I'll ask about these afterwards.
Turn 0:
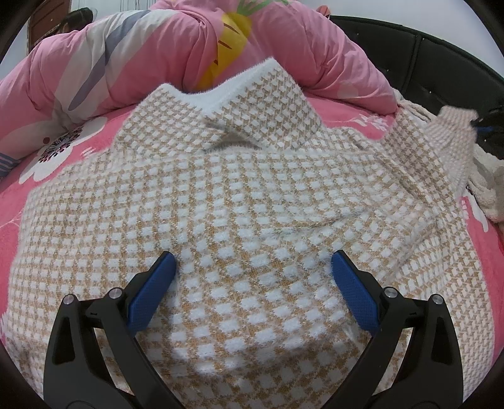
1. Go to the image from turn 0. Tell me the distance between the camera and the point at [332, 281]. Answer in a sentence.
The point at [332, 281] is at a depth of 10.7 cm.
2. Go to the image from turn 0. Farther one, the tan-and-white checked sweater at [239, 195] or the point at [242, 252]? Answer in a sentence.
Between the tan-and-white checked sweater at [239, 195] and the point at [242, 252], the object deeper in the scene is the tan-and-white checked sweater at [239, 195].
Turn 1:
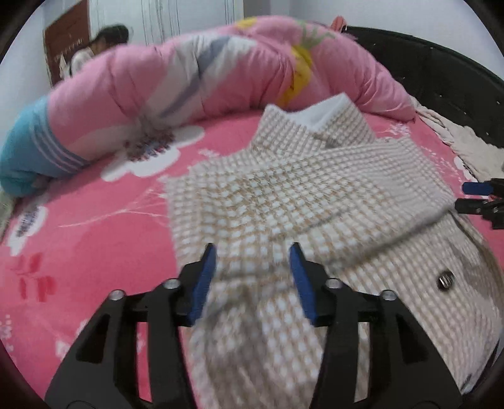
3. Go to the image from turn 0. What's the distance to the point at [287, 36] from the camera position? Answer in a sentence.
The distance from the camera to the point at [287, 36] is 28.4 cm.
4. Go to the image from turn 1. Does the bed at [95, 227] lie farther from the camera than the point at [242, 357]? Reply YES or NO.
YES.
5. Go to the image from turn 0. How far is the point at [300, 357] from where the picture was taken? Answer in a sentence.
Measured from the camera, the point at [300, 357] is 7.8 cm away.
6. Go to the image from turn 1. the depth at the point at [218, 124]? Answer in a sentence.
The distance from the camera to the point at [218, 124] is 42.5 cm.
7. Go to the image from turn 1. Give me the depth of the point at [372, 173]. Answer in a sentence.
The photo places the point at [372, 173] at a depth of 22.7 cm.
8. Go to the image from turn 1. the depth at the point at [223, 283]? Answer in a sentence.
Measured from the camera, the point at [223, 283] is 15.0 cm away.
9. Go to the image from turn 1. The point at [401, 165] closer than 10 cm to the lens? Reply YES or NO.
NO.
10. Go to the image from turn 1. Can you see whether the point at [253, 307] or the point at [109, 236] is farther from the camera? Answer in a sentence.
Between the point at [253, 307] and the point at [109, 236], the one lying at greater depth is the point at [109, 236].
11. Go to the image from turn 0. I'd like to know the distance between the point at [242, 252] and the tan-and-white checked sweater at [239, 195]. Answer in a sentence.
The distance of the point at [242, 252] from the tan-and-white checked sweater at [239, 195] is about 4.6 cm.
